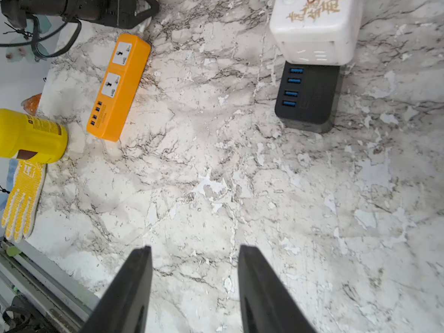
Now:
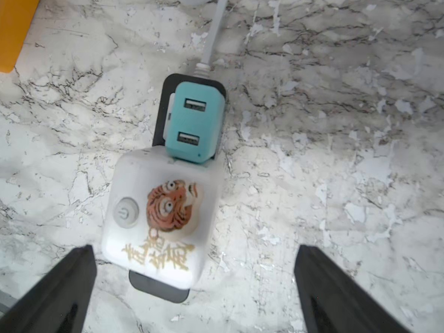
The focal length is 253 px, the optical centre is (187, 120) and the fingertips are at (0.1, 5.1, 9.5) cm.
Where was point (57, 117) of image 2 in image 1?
[140, 166]
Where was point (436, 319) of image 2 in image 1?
out of view
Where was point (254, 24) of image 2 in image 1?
[258, 82]
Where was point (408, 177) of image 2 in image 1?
[409, 179]
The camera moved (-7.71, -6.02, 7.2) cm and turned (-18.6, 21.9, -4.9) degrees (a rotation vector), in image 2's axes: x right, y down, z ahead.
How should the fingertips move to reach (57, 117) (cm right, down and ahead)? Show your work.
Same point in image 1: (140, 166)
Lens distortion: small, but non-square pixels can throw off triangulation
Depth by eye ~ 24.3 cm
Right of the camera = (x - centre x) * depth / focal length = (57 - 187) * 24.3 / 253 = -12.5 cm
Down from the camera = (y - centre y) * depth / focal length = (117 - 120) * 24.3 / 253 = -0.3 cm
From the fingertips = (right, down, depth) - fingertips = (-12.5, -0.3, 24.3) - (0.1, 5.1, 9.5) = (-12.6, -5.4, 14.8) cm
Between the fingers? no
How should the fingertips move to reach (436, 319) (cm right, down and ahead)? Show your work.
Same point in image 1: out of view, so can't triangulate
Depth by eye ~ 18.7 cm
Right of the camera ~ 18.5 cm
Down from the camera ~ 13.8 cm
From the fingertips = (right, down, depth) - fingertips = (18.5, 13.8, 18.7) - (0.1, 5.1, 9.5) = (18.4, 8.7, 9.2) cm
Between the fingers? no
